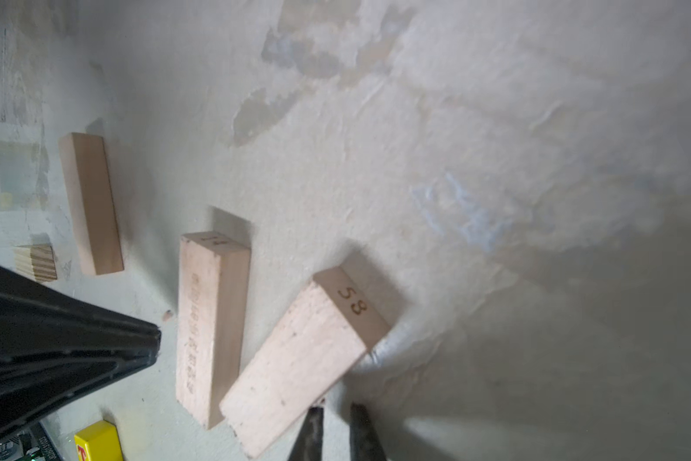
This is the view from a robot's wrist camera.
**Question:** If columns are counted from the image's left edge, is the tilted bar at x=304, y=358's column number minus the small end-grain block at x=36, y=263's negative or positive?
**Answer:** positive

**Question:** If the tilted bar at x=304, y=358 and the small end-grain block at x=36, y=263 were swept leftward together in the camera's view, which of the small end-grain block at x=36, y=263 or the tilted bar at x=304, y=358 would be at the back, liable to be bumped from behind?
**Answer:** the tilted bar

